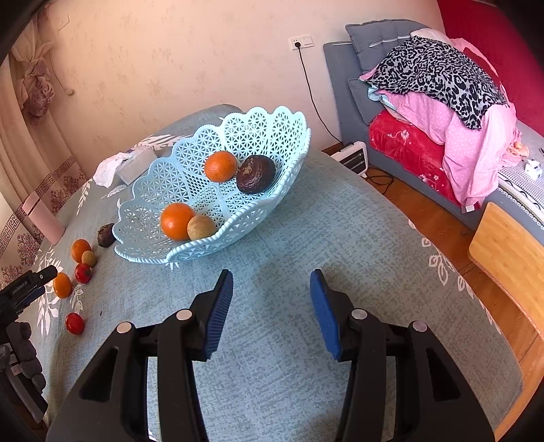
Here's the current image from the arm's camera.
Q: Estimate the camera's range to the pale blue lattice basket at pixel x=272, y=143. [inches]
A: 8.7in
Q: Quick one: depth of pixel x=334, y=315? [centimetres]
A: 7.5cm
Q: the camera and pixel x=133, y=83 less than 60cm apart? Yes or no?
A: No
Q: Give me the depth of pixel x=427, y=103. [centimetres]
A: 68.7cm
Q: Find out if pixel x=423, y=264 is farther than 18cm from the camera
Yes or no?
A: No
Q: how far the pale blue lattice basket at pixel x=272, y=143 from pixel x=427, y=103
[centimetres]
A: 103.8cm
